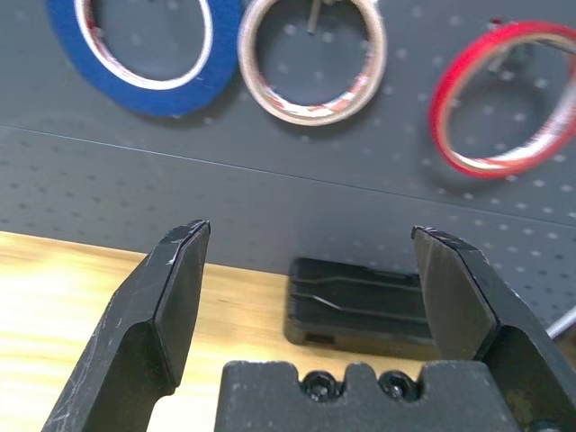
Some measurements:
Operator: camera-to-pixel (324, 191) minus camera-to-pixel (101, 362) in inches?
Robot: 9.2 inches
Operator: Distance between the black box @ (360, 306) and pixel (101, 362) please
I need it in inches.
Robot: 11.4 inches
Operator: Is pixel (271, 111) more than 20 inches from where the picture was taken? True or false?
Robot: false
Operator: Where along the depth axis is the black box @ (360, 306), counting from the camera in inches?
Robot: 13.0 inches
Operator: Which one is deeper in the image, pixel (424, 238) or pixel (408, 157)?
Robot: pixel (408, 157)
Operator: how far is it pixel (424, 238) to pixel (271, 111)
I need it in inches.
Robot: 6.1 inches
